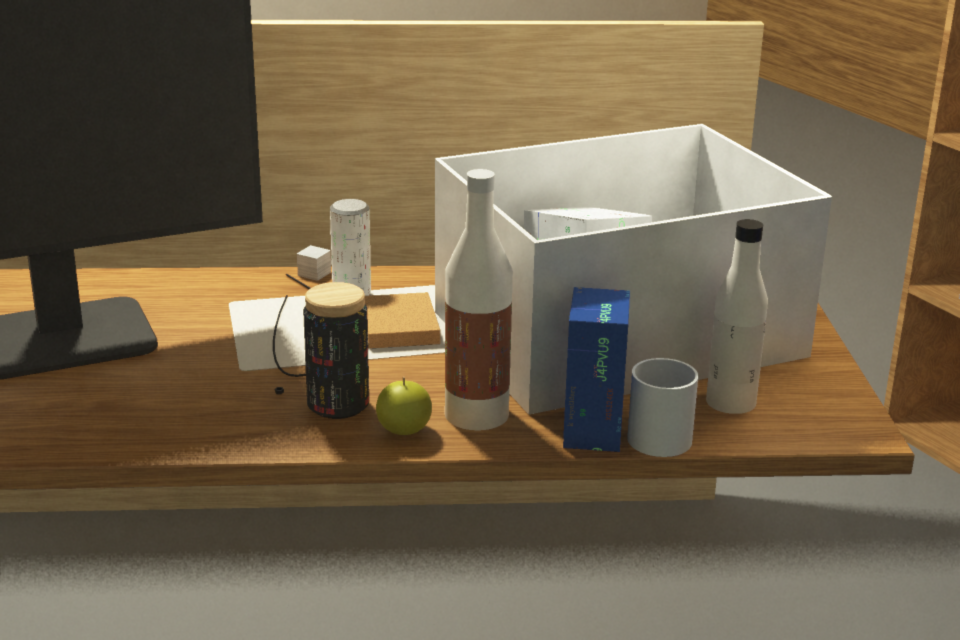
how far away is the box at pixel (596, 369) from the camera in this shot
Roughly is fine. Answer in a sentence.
The box at pixel (596, 369) lies at roughly 1.6 m from the camera.
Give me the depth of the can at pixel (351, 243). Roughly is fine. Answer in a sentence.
In camera coordinates, the can at pixel (351, 243) has a depth of 1.9 m.
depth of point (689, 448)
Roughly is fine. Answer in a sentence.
In this image, the depth of point (689, 448) is roughly 1.6 m.
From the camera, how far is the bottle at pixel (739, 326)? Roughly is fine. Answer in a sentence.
In camera coordinates, the bottle at pixel (739, 326) has a depth of 1.6 m.
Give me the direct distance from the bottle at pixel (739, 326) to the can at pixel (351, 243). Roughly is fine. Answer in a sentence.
The can at pixel (351, 243) lies at a distance from the bottle at pixel (739, 326) of about 0.6 m.
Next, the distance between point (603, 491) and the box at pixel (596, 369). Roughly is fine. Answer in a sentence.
Measured point to point, point (603, 491) and the box at pixel (596, 369) are 1.1 m apart.
